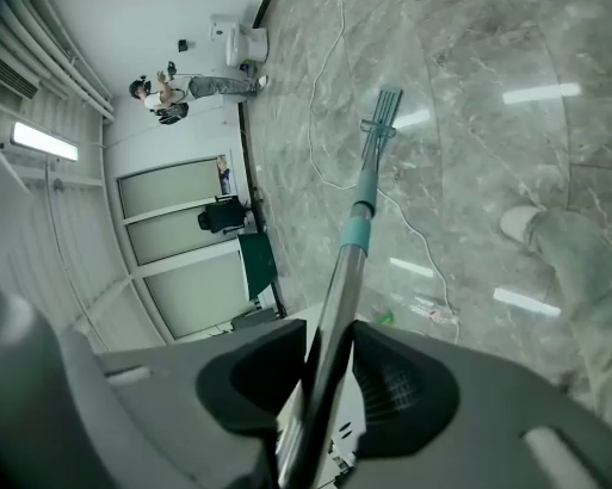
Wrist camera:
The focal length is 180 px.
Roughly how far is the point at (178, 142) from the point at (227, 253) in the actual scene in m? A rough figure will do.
2.2

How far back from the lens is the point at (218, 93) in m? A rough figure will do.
1.7

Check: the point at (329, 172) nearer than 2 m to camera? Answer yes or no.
yes

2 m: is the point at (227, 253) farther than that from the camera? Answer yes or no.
yes

